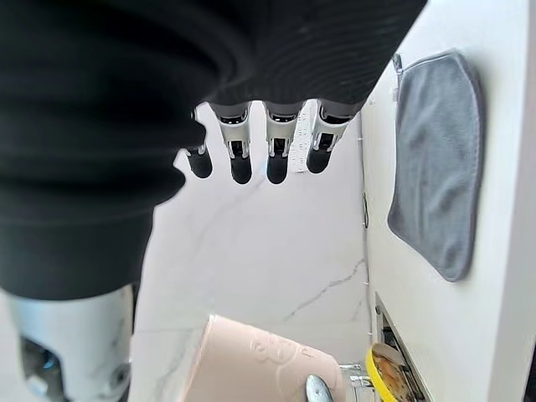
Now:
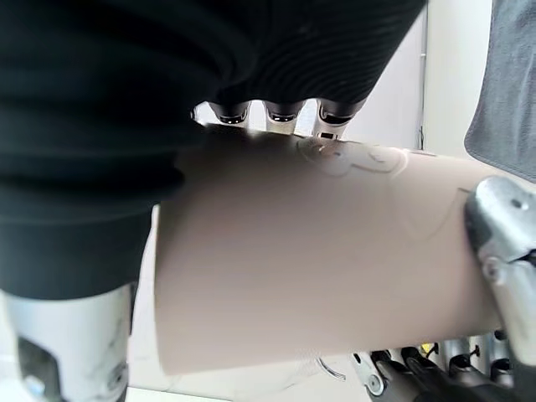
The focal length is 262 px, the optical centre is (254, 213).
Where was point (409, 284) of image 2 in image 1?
out of view
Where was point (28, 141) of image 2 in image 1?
on the gripper
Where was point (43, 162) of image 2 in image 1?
on the gripper
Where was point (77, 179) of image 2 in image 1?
on the gripper
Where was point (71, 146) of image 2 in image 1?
on the gripper
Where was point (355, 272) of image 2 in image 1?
out of view
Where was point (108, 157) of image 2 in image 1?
on the gripper
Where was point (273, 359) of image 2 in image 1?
out of view
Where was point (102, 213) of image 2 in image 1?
on the gripper
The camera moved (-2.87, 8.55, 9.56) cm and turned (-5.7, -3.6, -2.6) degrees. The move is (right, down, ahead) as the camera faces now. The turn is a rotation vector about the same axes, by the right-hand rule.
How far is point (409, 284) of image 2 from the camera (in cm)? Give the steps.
Match in image 1: out of view, so can't triangulate
Estimated depth ≈ 8.6 cm
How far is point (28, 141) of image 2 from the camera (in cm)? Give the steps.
Match in image 1: it moves with the camera, so can't triangulate
Estimated depth ≈ 4.2 cm
